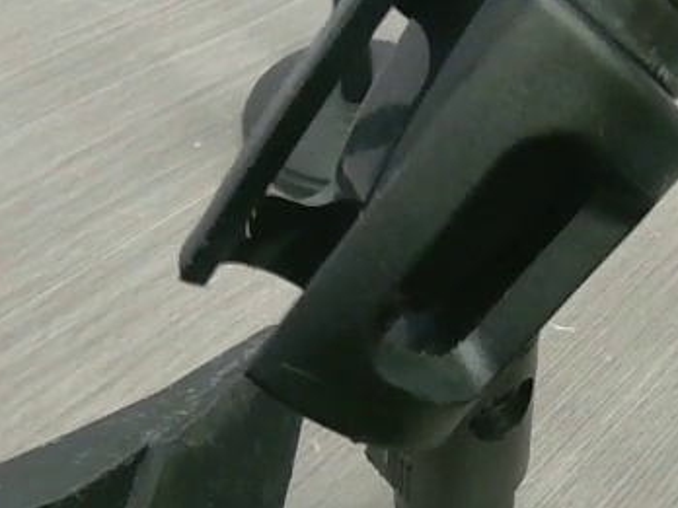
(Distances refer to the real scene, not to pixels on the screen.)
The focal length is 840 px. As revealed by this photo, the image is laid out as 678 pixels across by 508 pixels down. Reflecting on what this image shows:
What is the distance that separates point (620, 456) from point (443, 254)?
0.25 meters

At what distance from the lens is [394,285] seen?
0.268ft

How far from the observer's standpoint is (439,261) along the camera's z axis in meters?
0.08

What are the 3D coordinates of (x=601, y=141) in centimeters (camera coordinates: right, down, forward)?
(2.4, -1.0, 7.5)

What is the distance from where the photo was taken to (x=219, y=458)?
0.368ft

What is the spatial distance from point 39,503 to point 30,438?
0.27m

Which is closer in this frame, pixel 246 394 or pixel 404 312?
pixel 404 312

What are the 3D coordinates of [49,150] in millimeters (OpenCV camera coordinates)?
(-132, -49, 430)

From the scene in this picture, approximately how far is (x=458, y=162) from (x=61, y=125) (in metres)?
0.40

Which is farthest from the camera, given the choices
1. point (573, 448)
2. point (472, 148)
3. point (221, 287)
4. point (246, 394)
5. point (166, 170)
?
point (166, 170)

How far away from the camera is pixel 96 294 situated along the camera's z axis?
1.217ft

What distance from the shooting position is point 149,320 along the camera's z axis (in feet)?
1.18

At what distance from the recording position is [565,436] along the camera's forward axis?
1.009 feet

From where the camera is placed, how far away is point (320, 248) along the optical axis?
0.341ft

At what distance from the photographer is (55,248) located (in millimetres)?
389

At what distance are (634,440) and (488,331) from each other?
0.24 m

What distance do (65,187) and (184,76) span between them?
0.296 ft

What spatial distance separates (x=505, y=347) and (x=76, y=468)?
45mm

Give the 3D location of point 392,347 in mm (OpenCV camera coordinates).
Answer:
(6, 10, 87)

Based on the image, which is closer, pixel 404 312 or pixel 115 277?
pixel 404 312

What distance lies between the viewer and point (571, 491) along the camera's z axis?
293mm

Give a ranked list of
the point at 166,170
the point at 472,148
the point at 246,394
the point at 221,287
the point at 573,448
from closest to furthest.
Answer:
1. the point at 472,148
2. the point at 246,394
3. the point at 573,448
4. the point at 221,287
5. the point at 166,170

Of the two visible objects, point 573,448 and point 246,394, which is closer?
point 246,394
